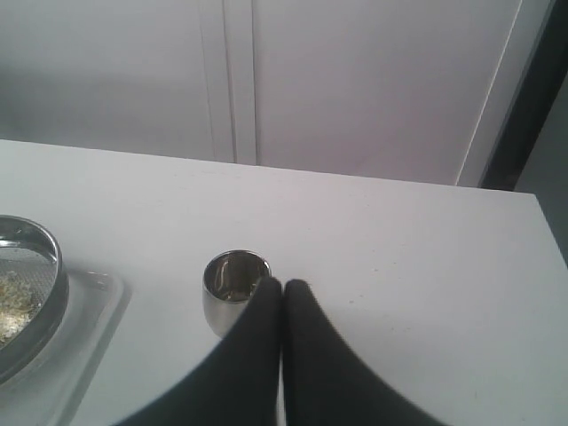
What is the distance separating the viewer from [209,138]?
1247 millimetres

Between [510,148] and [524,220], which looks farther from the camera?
[510,148]

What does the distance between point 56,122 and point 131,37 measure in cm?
41.6

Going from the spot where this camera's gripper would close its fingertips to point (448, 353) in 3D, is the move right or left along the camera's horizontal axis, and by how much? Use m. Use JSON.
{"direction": "right", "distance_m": 0.176}

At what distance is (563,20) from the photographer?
0.870 meters

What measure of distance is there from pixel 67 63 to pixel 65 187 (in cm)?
65.7

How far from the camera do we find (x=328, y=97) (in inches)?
42.98

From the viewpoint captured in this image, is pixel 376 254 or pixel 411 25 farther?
pixel 411 25

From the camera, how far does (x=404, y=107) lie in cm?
107.4

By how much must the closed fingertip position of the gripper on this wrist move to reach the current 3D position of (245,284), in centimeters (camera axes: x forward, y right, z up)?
(36.9, -4.1, -6.9)

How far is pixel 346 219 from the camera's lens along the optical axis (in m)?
0.630

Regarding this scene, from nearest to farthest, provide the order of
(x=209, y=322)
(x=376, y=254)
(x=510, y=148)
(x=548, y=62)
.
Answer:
(x=209, y=322) < (x=376, y=254) < (x=548, y=62) < (x=510, y=148)

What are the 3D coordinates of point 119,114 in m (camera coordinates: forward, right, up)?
(1.258, -0.468, 0.226)

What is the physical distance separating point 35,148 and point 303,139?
2.116 ft

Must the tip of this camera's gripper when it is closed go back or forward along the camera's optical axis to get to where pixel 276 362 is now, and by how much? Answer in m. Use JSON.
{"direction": "back", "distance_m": 0.037}

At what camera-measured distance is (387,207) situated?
2.137ft

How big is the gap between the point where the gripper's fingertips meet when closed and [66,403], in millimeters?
400

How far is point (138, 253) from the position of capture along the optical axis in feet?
1.894

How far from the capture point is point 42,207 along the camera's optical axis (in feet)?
2.121

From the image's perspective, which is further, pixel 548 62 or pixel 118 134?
pixel 118 134

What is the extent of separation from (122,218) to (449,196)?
48.7 cm

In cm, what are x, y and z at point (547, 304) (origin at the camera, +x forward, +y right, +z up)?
(51.8, 30.9, -13.0)

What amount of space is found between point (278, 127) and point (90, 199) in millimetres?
613

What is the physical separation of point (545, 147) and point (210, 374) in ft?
3.502

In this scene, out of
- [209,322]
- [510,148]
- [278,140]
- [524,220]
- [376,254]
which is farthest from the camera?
[278,140]

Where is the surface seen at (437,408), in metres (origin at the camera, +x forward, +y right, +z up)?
(0.423, 0.147, -0.206)

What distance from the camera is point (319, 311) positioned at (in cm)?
9.6
